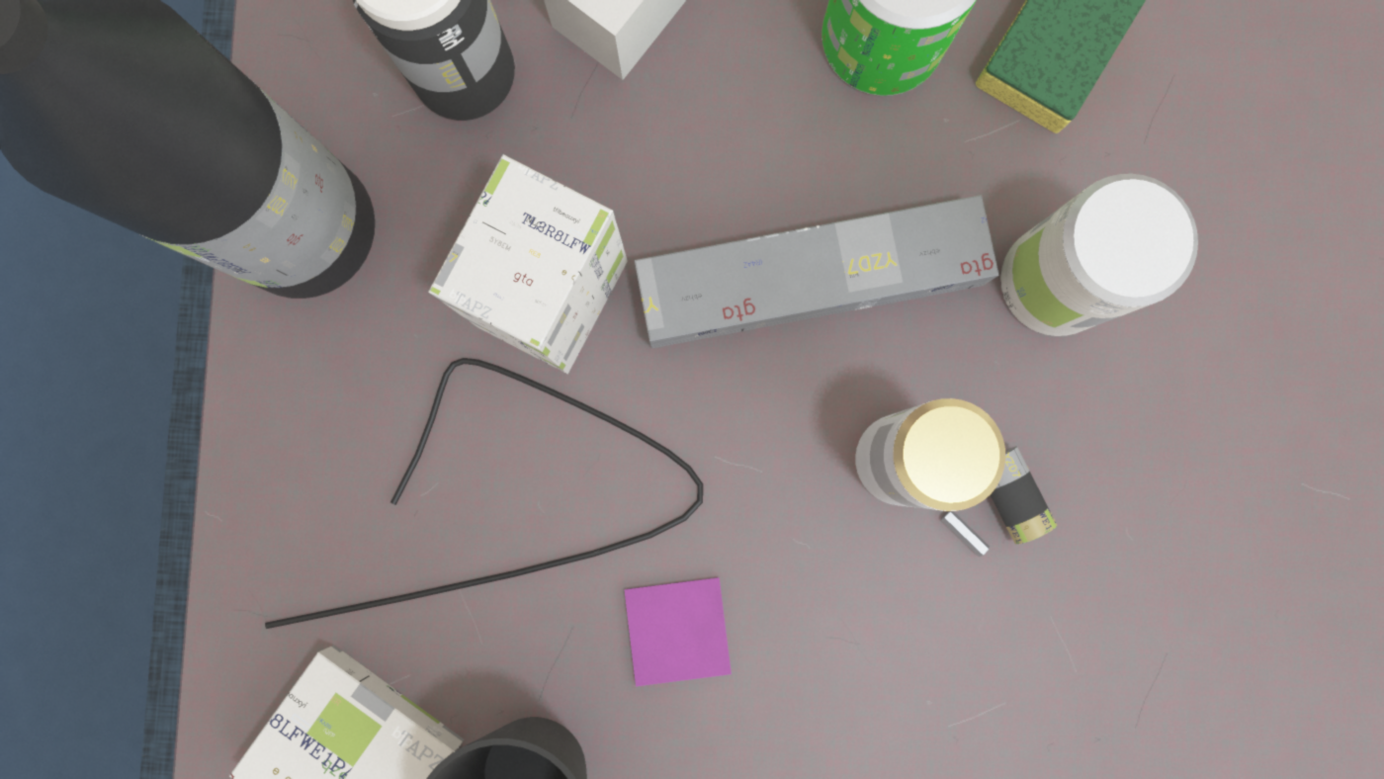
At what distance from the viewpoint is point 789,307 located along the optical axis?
0.640 m

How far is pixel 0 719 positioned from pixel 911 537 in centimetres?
84.7

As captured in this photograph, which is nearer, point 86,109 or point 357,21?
point 86,109

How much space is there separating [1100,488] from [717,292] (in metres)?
0.253

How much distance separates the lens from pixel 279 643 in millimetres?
661

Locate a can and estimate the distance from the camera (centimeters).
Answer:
[932, 456], 53.6 centimeters

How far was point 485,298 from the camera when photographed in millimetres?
547

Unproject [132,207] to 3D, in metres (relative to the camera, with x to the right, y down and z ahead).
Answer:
(-0.222, -0.073, 0.455)

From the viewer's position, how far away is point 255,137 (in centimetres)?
49.5

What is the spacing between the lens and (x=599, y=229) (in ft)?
1.803

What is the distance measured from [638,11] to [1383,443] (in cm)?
49.7

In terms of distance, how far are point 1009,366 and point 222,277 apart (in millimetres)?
468

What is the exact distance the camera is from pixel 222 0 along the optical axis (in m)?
1.357

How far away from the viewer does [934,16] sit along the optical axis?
57.8 centimetres

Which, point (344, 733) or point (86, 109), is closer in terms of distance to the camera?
point (86, 109)

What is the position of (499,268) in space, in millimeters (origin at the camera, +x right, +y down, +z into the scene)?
(-92, -58, 548)

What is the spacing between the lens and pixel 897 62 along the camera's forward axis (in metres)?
0.629

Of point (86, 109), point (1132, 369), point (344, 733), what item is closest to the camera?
point (86, 109)
